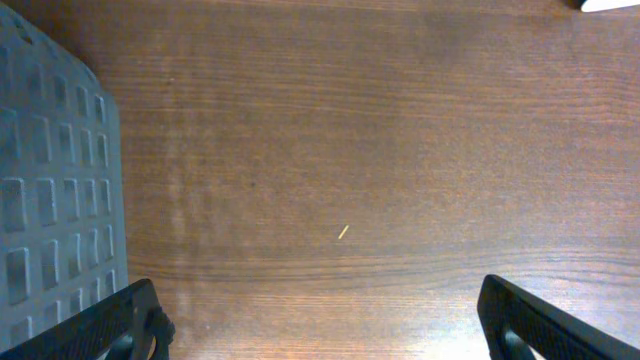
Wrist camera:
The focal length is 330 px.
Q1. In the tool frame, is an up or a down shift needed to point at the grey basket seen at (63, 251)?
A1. down

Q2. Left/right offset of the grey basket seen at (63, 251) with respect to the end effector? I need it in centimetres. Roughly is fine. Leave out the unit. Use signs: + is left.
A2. +17

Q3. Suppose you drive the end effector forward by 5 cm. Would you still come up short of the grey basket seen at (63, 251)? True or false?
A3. true

